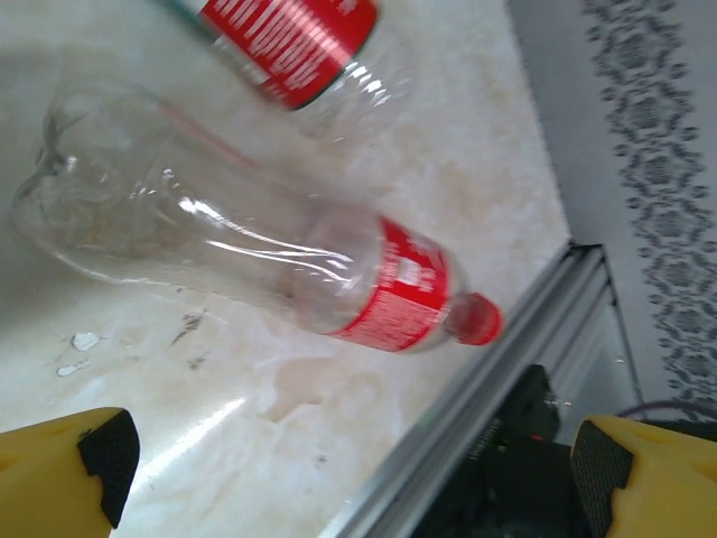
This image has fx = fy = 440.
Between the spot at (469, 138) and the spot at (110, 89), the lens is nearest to the spot at (110, 89).
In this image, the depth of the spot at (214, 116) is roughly 20.0 cm.
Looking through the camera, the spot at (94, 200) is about 16.5 cm away.
